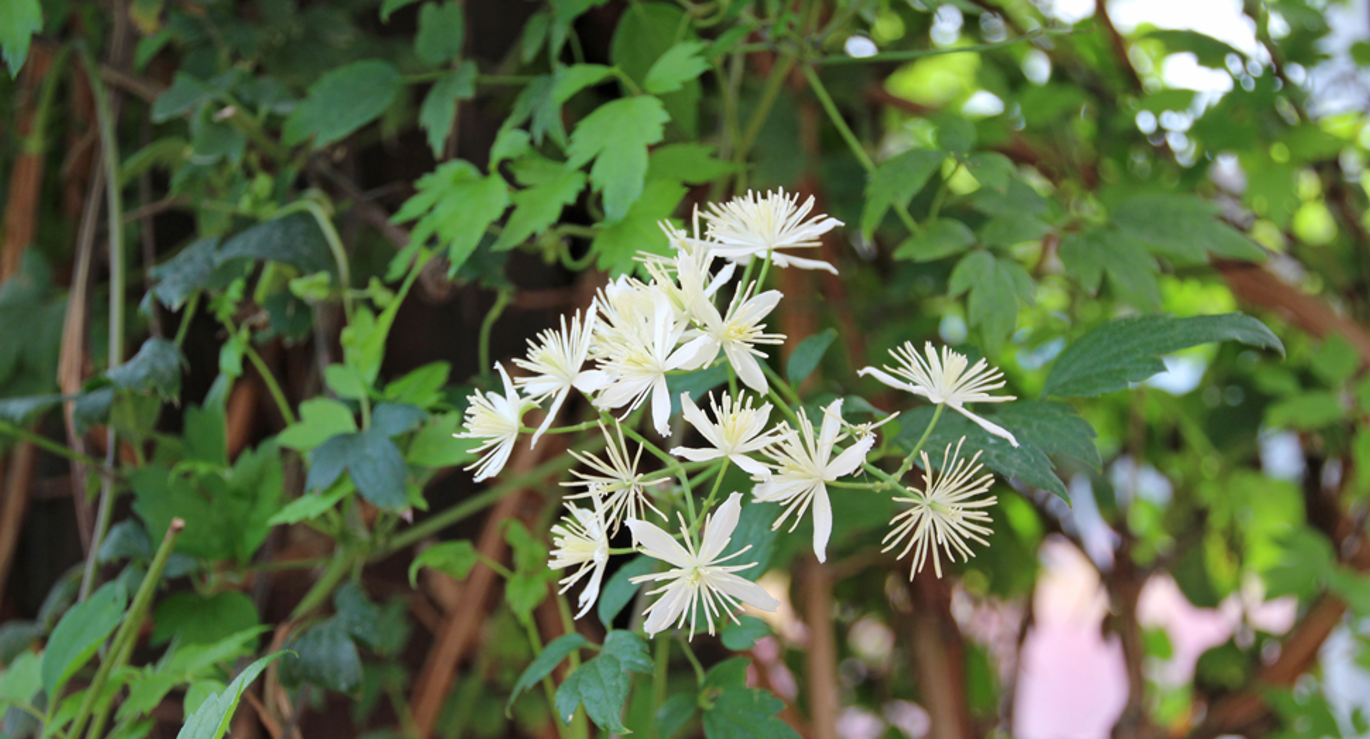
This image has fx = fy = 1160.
Q: What is the range offset of the green stem seen at column 113, row 297 behind the small green leaflet seen at column 1144, row 351? Answer in a sentence.
A: With the small green leaflet seen at column 1144, row 351 set to zero depth, the green stem seen at column 113, row 297 sits at 6.9 cm.
Q: What is the distance between the camera and the flower cluster? Answer in a sentence.
A: The camera sees the flower cluster at a depth of 16.4 cm.
Q: More than 30 cm between the camera and the white flower seen at column 945, row 382?
A: No.
Q: Which object, the point at column 20, row 95 or the point at column 644, row 101, has more distance to the camera? Answer in a sentence.
A: Checking the point at column 20, row 95 against the point at column 644, row 101, the farther from the camera turns out to be the point at column 20, row 95.
Q: how far is it the green stem seen at column 113, row 297 to the small green leaflet seen at column 1144, row 351
Answer in a sentence.
A: The Euclidean distance from the green stem seen at column 113, row 297 to the small green leaflet seen at column 1144, row 351 measures 22.5 cm.
Q: What is the depth value of the point at column 216, row 500? Answer in a sentence.
A: In this image, the depth of the point at column 216, row 500 is roughly 24.6 cm.
Q: Let me check the distance from the white flower seen at column 945, row 382 to the flower cluster seen at column 729, row 420. Answer in a sentence.
A: The 3D distance between the white flower seen at column 945, row 382 and the flower cluster seen at column 729, row 420 comes to 3.6 cm.
